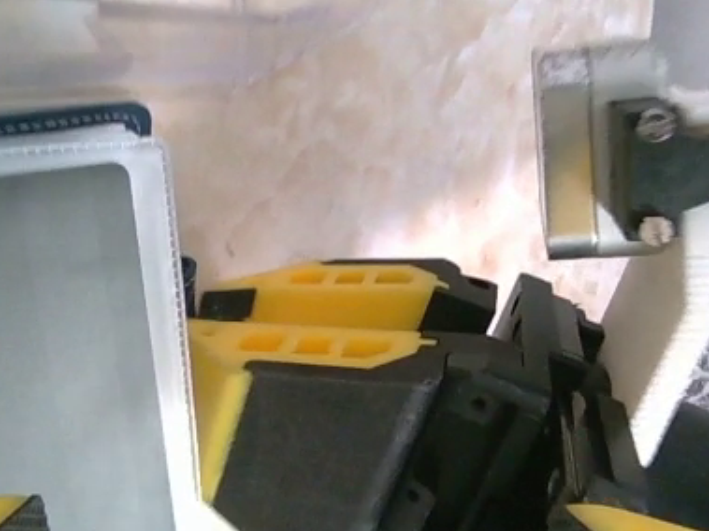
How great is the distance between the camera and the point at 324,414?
14.5cm

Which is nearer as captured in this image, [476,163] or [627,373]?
[627,373]

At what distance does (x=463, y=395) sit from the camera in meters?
0.145

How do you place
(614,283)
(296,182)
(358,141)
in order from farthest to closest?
(614,283), (358,141), (296,182)

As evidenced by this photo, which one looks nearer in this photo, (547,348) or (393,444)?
(393,444)

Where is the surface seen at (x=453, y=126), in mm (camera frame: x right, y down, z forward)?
(41, -59, 317)

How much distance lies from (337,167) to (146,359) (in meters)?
0.125

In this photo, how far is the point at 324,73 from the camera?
0.236m

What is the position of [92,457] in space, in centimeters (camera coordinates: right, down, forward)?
(-5.2, 3.8, 14.3)

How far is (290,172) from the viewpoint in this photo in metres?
0.230

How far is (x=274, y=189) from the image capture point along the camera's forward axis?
0.736 feet

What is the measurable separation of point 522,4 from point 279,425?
27.5 cm

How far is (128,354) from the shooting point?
0.463ft

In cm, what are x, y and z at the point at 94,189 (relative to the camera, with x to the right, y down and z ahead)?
(-4.8, -1.4, 13.2)

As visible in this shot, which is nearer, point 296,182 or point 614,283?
point 296,182

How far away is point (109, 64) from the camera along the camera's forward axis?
0.167 meters

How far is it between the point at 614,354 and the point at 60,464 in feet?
0.397

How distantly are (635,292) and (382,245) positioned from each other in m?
0.130

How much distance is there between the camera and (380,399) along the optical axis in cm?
14.1

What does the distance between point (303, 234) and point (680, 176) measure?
130 mm

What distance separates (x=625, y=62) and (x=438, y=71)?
172 millimetres

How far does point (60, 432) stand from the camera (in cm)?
13.9

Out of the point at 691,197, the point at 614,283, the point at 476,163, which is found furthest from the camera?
the point at 614,283
